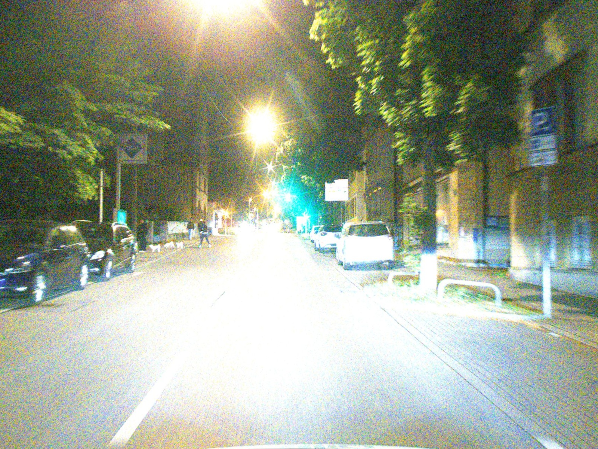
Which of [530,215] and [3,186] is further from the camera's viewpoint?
[3,186]

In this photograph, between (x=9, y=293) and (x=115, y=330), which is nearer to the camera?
(x=115, y=330)

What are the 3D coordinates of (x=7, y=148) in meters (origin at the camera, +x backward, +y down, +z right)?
(-17.90, -2.15, -8.67)

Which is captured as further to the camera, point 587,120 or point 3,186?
point 3,186

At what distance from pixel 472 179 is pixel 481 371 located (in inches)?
605

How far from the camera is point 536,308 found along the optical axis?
1042cm

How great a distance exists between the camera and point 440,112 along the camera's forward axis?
11.0m

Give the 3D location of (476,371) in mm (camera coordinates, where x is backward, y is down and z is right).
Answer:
(-6511, 1502, 1905)

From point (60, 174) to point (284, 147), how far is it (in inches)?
809

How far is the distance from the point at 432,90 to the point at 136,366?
694 centimetres

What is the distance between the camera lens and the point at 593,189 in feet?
39.1

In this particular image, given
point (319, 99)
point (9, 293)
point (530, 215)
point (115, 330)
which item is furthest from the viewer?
point (319, 99)

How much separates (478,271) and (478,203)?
3.49 metres

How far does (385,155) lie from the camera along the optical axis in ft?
119

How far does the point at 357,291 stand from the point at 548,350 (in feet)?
21.9

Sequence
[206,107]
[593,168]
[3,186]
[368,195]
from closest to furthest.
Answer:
[593,168], [3,186], [368,195], [206,107]

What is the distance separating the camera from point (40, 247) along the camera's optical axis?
11.6 meters

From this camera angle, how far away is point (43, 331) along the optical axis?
336 inches

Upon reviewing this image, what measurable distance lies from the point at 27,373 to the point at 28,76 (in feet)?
64.0

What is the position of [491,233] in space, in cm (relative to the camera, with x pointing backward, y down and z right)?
(-2086, 29, 665)

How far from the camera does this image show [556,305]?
10.8 metres

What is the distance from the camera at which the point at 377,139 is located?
128 ft

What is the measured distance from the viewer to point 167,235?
149 feet
